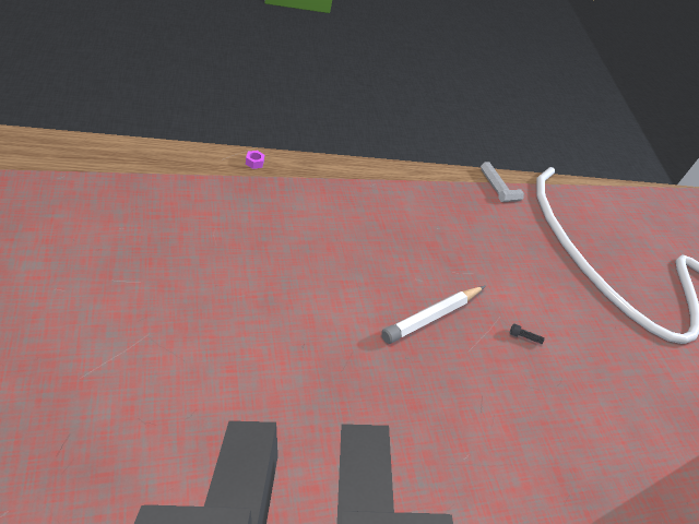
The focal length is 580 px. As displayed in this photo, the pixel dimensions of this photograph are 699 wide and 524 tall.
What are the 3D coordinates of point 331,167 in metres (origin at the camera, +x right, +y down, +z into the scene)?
(-0.014, -0.074, 0.454)

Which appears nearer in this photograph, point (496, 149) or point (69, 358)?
point (69, 358)

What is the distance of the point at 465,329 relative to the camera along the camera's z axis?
371mm

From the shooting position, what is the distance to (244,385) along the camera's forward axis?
1.021ft

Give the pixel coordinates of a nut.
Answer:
(255, 159)

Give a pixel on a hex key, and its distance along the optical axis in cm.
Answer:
(500, 185), 47.1 cm

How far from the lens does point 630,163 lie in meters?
1.82

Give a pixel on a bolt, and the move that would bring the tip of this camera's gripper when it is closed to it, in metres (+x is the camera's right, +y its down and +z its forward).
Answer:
[523, 333], offset (0.122, 0.001, 0.223)

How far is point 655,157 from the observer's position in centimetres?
187.5

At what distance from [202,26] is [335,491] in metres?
1.84

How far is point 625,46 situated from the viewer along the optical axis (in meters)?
2.46

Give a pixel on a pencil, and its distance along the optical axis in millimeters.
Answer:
(428,314), 360 millimeters

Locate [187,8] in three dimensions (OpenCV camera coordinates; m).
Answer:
(-0.532, -0.833, 1.899)

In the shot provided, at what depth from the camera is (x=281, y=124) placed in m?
1.57

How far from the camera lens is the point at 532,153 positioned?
173.8cm

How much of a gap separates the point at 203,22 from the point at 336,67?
454 mm

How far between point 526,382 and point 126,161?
0.31 metres

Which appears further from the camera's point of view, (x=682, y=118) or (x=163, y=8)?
(x=682, y=118)

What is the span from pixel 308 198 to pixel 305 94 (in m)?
1.35

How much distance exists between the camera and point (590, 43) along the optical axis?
2.41 meters

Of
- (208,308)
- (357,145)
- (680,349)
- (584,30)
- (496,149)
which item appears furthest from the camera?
(584,30)
